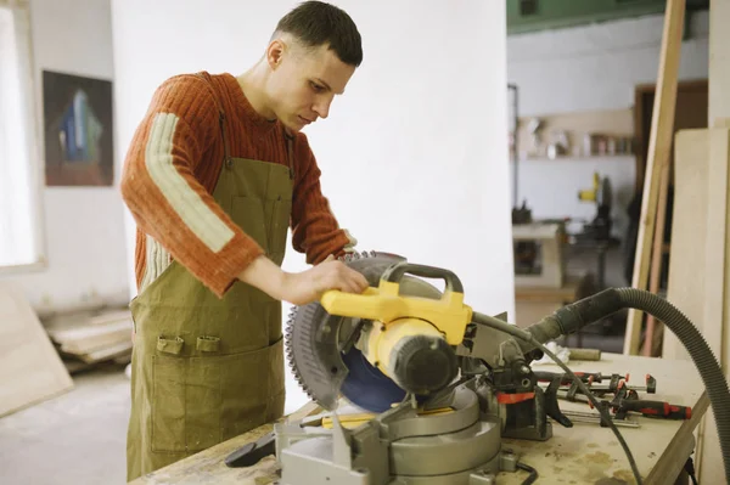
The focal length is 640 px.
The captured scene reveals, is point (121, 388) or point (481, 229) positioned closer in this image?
point (481, 229)

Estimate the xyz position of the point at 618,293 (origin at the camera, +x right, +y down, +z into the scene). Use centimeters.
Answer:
(47, 10, 120)

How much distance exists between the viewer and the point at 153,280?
4.30 ft

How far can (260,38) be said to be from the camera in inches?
121

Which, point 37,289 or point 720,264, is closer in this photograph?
point 720,264

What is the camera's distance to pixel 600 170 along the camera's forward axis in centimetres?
626

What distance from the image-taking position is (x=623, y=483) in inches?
38.7

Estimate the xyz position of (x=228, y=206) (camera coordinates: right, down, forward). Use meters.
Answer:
(-0.28, -0.08, 1.33)

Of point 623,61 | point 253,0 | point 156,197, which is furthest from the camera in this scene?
point 623,61

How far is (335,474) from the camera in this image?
901 mm

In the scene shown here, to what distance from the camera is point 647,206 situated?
257 centimetres

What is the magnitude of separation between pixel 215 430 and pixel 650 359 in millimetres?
1163

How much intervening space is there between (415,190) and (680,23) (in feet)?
4.06

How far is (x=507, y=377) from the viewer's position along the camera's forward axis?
110 centimetres

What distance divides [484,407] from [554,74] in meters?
5.93

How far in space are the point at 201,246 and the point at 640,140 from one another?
5816 millimetres

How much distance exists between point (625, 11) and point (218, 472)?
19.7ft

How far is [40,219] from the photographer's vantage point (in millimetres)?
4465

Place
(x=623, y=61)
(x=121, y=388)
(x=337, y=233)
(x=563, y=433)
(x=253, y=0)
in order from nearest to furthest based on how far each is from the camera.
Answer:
(x=563, y=433) < (x=337, y=233) < (x=253, y=0) < (x=121, y=388) < (x=623, y=61)

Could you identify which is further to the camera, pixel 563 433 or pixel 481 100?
pixel 481 100

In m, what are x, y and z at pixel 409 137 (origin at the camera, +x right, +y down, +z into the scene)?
(0.19, -0.45, 2.74)

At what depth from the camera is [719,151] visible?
2.43 m

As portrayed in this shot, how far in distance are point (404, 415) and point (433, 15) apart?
2026 millimetres
